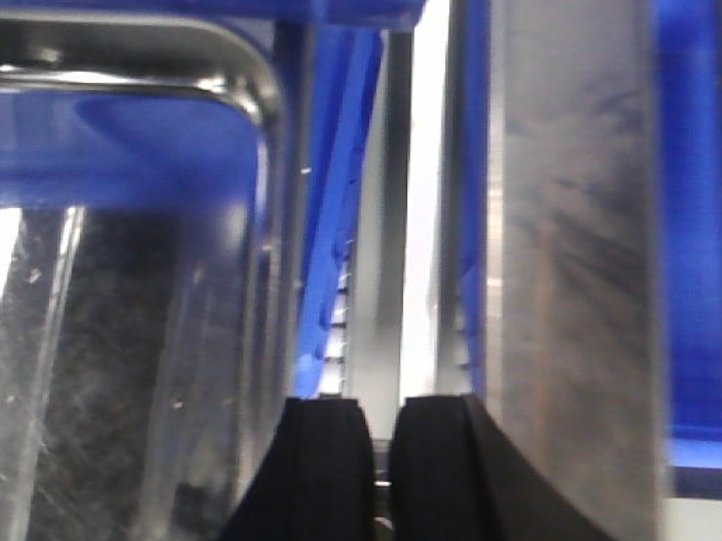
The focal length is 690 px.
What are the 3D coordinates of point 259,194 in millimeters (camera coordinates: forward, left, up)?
(236, 35, 26)

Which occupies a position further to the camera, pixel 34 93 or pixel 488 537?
pixel 34 93

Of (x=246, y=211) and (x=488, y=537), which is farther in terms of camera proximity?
(x=246, y=211)

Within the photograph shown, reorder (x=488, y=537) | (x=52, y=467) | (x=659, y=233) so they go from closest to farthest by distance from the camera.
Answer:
1. (x=488, y=537)
2. (x=659, y=233)
3. (x=52, y=467)

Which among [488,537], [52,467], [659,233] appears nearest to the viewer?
[488,537]

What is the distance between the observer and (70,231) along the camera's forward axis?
246mm

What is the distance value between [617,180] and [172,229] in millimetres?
145

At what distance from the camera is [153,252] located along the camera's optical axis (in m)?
0.240

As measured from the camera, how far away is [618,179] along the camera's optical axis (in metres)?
0.186

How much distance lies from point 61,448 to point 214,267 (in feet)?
0.258

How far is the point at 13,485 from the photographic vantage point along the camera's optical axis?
23.6 centimetres

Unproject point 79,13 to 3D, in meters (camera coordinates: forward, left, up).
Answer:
(0.233, 0.094, 0.086)

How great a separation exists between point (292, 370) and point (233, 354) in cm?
2.3

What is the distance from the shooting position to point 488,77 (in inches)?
7.52

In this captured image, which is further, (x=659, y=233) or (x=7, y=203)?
(x=7, y=203)

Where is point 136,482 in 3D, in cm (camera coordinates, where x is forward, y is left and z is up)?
(23.0, 7.3, -6.9)

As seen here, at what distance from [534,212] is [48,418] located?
0.565 ft

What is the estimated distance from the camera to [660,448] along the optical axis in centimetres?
18.5

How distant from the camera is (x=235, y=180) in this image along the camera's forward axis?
0.241m

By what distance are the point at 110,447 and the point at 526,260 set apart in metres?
0.148

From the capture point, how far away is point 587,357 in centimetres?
18.8

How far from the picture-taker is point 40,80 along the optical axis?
25.3 centimetres
